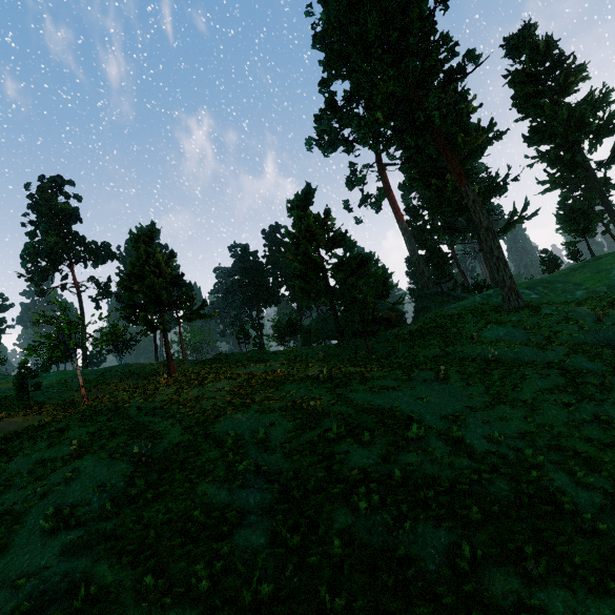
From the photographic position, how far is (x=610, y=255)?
39.9 metres

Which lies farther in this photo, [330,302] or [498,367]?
[330,302]

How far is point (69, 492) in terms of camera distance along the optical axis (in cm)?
1034

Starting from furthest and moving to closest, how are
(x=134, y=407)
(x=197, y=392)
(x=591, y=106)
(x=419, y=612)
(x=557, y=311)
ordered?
(x=591, y=106)
(x=557, y=311)
(x=197, y=392)
(x=134, y=407)
(x=419, y=612)

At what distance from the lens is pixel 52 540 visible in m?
8.50

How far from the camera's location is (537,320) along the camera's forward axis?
86.3ft

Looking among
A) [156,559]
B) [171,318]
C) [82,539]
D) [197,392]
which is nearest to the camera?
[156,559]

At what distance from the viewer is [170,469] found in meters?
11.2

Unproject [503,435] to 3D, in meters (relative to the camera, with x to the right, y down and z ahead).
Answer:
(7.42, 4.91, 12.93)

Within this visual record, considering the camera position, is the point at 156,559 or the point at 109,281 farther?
the point at 109,281

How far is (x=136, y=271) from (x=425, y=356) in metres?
23.3

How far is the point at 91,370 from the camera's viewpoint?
34.3 metres

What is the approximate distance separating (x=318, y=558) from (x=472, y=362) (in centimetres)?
1569

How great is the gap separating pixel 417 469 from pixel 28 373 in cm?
2775

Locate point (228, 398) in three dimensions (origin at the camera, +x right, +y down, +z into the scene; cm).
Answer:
(-400, 464, 1669)

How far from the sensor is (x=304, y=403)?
50.8ft

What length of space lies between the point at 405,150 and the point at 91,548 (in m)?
65.7

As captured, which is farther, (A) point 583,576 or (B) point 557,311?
(B) point 557,311

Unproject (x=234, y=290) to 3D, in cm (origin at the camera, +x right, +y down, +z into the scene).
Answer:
(-1496, -330, 6848)

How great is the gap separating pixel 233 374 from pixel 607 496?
58.7ft

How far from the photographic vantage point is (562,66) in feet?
172

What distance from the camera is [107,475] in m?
11.0

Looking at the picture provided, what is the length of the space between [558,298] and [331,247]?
72.9ft
